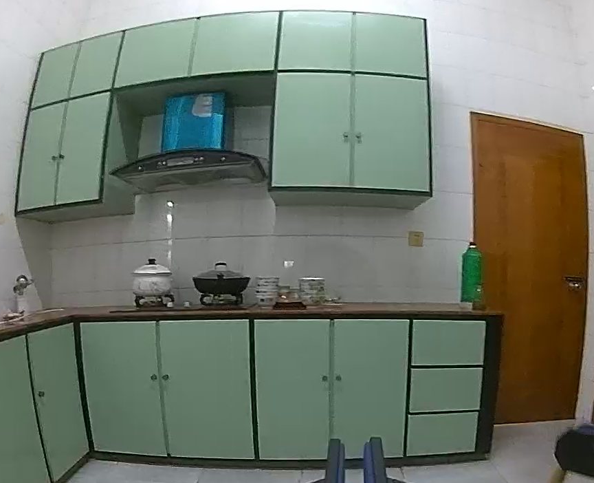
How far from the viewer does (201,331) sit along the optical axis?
1.860 m

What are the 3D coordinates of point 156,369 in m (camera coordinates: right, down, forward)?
(-0.680, 0.570, 1.858)

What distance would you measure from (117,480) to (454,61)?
9.877 ft

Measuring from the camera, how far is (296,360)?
182.5 cm

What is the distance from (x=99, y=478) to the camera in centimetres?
161.5

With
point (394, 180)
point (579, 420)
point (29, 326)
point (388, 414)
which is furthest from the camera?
point (579, 420)

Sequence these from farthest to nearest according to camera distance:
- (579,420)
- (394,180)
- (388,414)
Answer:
1. (579,420)
2. (394,180)
3. (388,414)

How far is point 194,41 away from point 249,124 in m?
0.616

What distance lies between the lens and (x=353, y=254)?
235.0 centimetres

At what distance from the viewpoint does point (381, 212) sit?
7.749 feet

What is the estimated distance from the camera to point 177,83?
207.3 centimetres

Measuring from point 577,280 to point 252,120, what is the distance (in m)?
2.244

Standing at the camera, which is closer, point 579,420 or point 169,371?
point 169,371

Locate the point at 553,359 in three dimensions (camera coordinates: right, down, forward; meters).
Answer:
(1.624, 0.683, 2.234)

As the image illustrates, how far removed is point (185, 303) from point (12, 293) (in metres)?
1.062

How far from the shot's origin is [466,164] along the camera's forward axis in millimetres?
2359

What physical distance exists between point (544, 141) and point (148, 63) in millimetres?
2388

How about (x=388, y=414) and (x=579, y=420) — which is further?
(x=579, y=420)

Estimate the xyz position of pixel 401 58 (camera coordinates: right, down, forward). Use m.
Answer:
(0.494, -0.975, 2.000)

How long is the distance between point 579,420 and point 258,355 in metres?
2.164

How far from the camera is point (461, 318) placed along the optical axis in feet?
5.884

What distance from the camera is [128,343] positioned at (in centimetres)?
187.4

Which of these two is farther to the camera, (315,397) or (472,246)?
(472,246)
